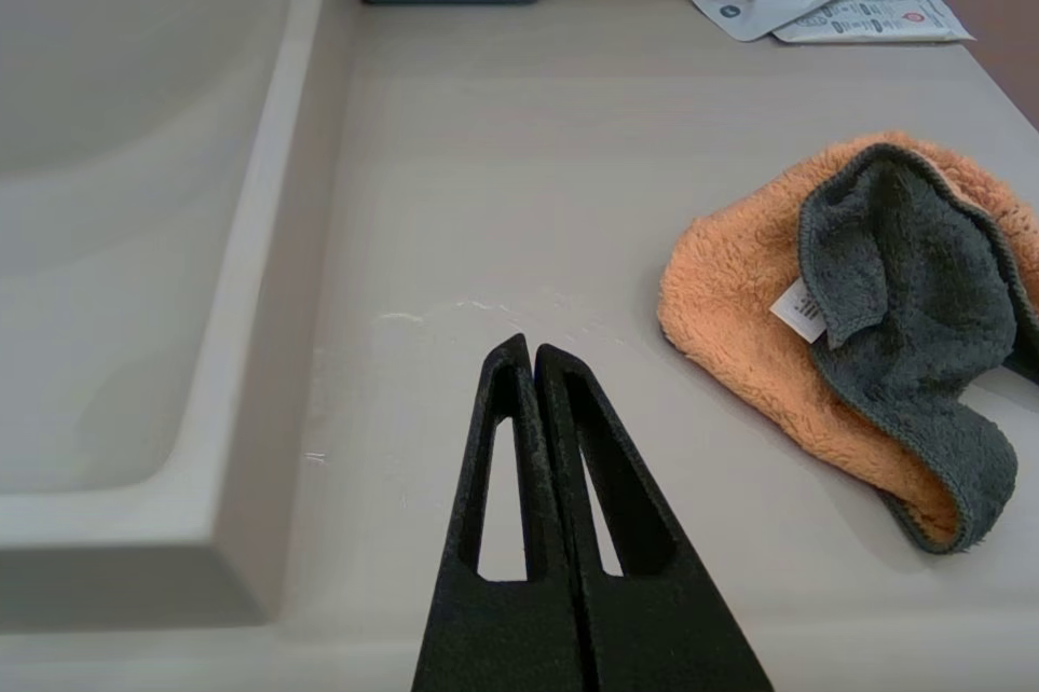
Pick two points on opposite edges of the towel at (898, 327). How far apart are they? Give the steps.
Physical size ≈ 12.2 cm
Endpoints: (802, 445), (1011, 192)
Size in the image = √((1011 − 802)² + (445 − 192)²) = 328 px
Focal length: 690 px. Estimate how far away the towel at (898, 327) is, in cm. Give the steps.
Depth = focal length × physical size ÷ size in the image = 690 × 12.2 ÷ 328 = 25.7 cm
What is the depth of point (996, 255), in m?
0.242
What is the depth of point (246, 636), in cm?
21.3
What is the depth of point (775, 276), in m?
0.258
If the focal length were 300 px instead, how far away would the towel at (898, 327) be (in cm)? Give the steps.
Depth = focal length × physical size ÷ size in the image = 300 × 12.2 ÷ 328 = 11.2 cm
